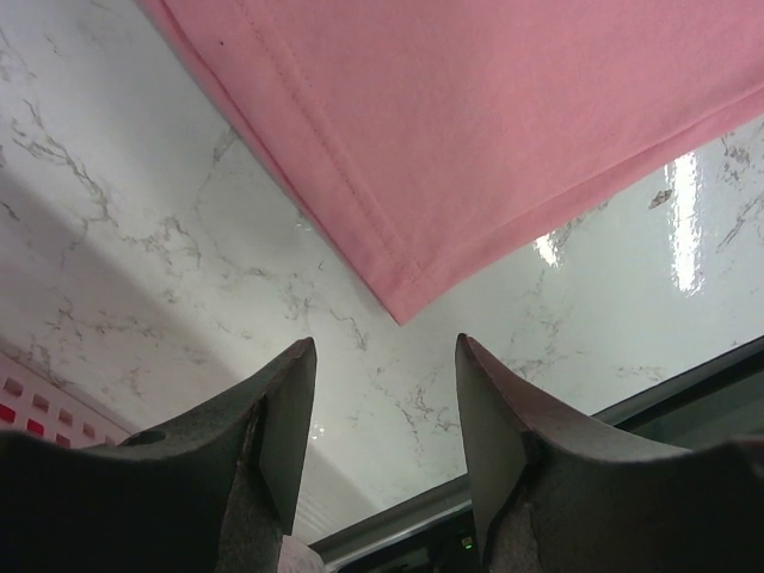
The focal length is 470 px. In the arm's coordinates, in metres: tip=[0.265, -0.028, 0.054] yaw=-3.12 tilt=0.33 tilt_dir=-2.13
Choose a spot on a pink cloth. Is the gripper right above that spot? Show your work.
Pink cloth: at (438, 130)
Where the gripper would land: (362, 268)
Offset right in the image ≈ 0.029 m
Offset up in the image ≈ 0.053 m
Image right, in the arm's axes = (cos(yaw), sin(yaw)) = (cos(-3.12), sin(-3.12)) = (-1.000, -0.022)
Image up, in the arm's axes = (-sin(yaw), cos(yaw)) = (0.022, -1.000)
Move = offset right × image right + offset up × image up = 0.029 × (-1.000, -0.022) + 0.053 × (0.022, -1.000) = (-0.028, -0.054) m
Target = tip + move = (0.265, -0.028) + (-0.028, -0.054) = (0.237, -0.082) m
Distance to move = √((-0.028)² + (-0.054)²) = 0.061 m
Lined up (within 0.02 m)? 0.061 ≥ 0.02, so no
